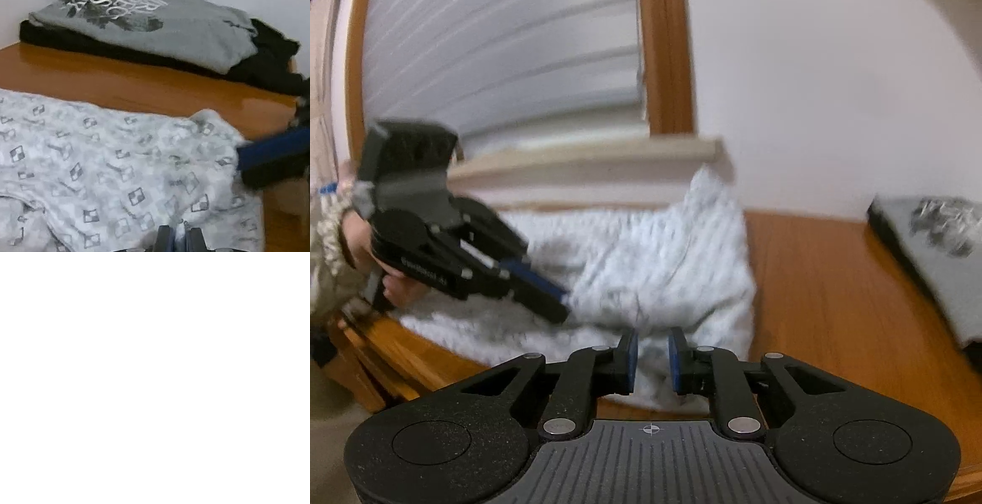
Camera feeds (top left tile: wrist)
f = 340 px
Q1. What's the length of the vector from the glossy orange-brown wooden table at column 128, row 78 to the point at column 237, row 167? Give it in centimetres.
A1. 22.2 centimetres.

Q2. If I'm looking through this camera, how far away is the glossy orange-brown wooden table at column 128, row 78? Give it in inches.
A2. 16.1 inches.

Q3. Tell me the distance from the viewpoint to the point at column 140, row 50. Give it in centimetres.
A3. 44.4 centimetres.

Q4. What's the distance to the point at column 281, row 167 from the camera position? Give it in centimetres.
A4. 21.0 centimetres.

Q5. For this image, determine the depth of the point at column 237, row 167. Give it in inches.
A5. 8.7 inches.

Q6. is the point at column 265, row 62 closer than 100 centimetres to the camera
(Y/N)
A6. Y.

